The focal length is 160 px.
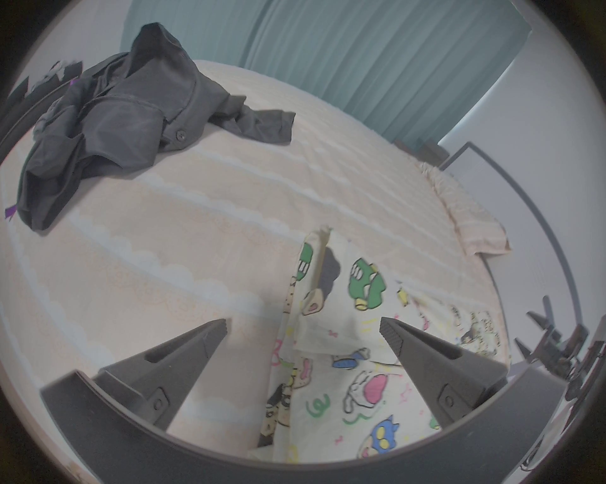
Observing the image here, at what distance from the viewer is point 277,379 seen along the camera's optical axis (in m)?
0.092

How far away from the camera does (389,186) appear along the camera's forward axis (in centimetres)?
37.3

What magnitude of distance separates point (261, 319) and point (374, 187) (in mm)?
331

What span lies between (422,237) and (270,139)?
36.0 centimetres

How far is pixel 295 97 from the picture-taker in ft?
1.841

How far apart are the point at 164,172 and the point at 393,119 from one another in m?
1.605

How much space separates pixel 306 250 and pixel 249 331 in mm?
87

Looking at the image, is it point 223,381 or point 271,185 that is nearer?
point 223,381

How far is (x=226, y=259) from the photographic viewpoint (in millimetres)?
123

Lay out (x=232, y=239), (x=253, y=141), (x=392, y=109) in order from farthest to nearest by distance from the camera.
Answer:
1. (x=392, y=109)
2. (x=253, y=141)
3. (x=232, y=239)

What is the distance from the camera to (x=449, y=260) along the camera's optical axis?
0.338 m

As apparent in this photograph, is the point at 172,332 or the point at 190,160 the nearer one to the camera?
the point at 172,332

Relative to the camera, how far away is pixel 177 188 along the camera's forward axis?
0.441 feet

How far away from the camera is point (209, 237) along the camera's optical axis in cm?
12.6

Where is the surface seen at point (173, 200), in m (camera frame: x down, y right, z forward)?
(-0.039, -0.121, 0.127)

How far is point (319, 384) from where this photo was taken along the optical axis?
3.74 inches

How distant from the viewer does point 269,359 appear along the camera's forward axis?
98 millimetres

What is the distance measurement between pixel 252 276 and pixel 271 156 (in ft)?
0.599

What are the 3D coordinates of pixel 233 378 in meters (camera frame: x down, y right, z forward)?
(0.089, -0.045, 0.082)

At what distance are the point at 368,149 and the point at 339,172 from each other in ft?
1.069

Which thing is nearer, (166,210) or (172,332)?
(172,332)

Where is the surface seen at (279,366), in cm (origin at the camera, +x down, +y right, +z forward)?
(8.8, -1.7, 9.8)

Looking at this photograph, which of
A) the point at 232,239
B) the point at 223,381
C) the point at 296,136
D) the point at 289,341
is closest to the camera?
the point at 223,381
